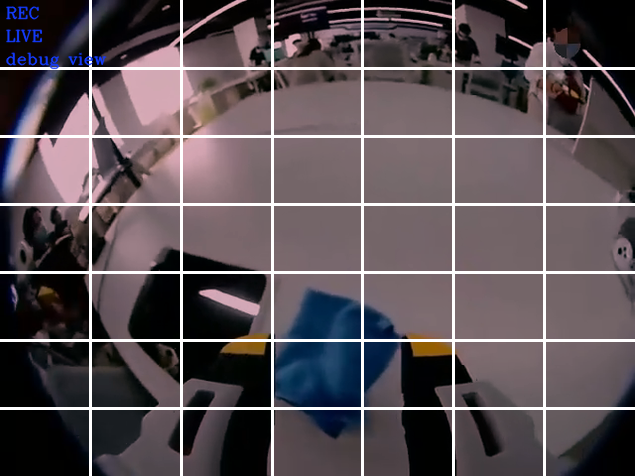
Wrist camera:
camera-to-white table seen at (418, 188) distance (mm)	266
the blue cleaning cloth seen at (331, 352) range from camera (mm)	146
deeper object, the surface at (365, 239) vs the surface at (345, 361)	surface at (365, 239)
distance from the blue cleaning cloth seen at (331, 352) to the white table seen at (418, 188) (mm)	234
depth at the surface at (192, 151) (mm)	539
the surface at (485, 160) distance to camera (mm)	296
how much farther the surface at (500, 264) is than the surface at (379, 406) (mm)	52
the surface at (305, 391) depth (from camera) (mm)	120
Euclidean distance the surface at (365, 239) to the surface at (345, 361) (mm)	131
